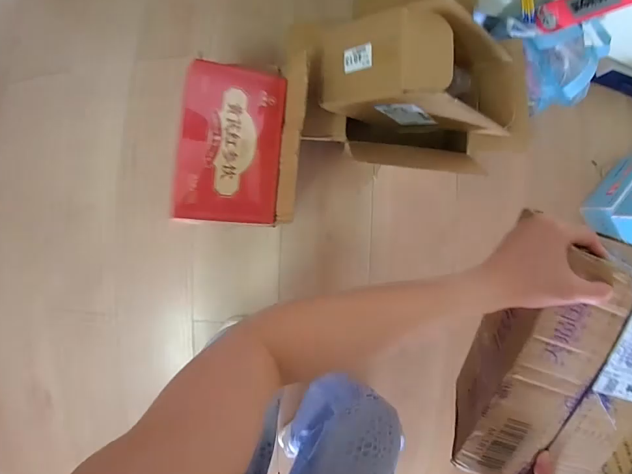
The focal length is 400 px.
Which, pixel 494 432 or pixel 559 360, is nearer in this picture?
pixel 559 360

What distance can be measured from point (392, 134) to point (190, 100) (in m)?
0.463

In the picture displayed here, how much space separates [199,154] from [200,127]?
42mm

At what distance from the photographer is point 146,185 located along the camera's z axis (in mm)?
860

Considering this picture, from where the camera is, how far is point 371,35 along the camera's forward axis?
58.5 centimetres

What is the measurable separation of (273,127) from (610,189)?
829 mm

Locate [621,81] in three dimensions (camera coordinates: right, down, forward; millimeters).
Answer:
(831, -453, 805)

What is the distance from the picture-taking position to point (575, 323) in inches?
11.55

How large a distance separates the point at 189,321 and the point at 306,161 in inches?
17.47

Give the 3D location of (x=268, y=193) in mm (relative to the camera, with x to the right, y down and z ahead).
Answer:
(-76, -70, 638)

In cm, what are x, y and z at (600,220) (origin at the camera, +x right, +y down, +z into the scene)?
(68.6, -5.3, 79.5)

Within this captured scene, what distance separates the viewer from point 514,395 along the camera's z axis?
0.328 meters

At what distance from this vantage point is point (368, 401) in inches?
20.10

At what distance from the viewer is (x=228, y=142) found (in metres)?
0.594

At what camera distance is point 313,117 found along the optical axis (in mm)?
721

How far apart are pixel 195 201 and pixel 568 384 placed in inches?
21.01

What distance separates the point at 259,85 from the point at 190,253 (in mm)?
419

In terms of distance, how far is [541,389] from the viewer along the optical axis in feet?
1.042

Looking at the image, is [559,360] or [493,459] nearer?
[559,360]

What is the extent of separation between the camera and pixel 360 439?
458 millimetres
